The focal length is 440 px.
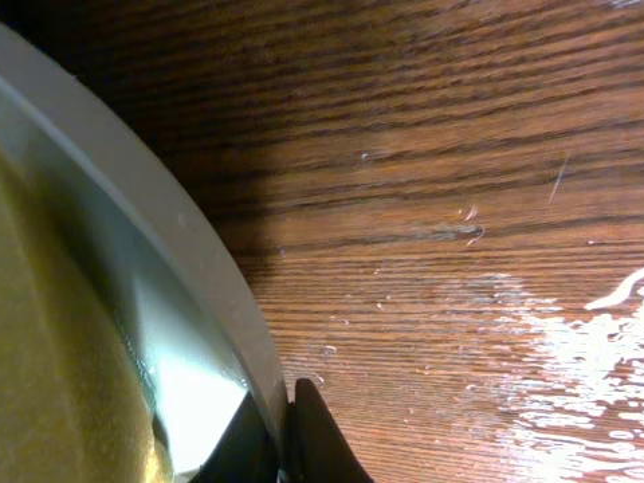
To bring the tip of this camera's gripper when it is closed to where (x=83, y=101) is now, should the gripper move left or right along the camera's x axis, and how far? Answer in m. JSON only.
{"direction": "left", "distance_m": 0.027}

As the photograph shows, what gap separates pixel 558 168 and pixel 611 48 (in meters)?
0.020

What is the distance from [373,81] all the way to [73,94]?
0.170 ft

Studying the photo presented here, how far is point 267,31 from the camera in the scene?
0.082m

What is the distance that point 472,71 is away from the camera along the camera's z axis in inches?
3.08

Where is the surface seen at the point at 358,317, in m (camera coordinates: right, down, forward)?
(0.009, 0.019, 0.113)

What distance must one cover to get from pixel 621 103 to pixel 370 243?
0.168 feet

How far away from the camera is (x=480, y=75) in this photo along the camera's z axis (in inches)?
3.08

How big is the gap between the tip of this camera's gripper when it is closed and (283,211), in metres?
0.042

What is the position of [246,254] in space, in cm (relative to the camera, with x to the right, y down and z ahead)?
(-2.0, 0.3, 11.1)

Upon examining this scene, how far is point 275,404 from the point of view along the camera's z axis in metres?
0.075

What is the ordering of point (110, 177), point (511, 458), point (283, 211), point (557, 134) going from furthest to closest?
point (511, 458) → point (283, 211) → point (557, 134) → point (110, 177)

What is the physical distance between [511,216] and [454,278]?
0.019 m

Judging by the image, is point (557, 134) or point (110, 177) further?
point (557, 134)

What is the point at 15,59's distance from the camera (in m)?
0.057

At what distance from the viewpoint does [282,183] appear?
98mm

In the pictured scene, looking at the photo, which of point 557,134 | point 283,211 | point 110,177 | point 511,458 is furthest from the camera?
point 511,458

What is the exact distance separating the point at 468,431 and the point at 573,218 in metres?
0.069

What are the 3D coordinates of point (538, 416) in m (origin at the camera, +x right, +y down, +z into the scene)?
(0.055, 0.045, 0.116)

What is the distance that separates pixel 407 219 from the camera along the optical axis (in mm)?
96

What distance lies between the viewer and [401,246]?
0.100 m

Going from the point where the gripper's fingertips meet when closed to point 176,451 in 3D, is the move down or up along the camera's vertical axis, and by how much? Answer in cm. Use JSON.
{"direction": "down", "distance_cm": 2.7}

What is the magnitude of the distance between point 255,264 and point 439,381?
5.8 cm

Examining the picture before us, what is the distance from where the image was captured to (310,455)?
0.202ft

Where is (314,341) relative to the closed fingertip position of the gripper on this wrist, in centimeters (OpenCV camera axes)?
(0.7, -0.7, 2.7)

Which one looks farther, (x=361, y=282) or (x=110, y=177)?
(x=361, y=282)
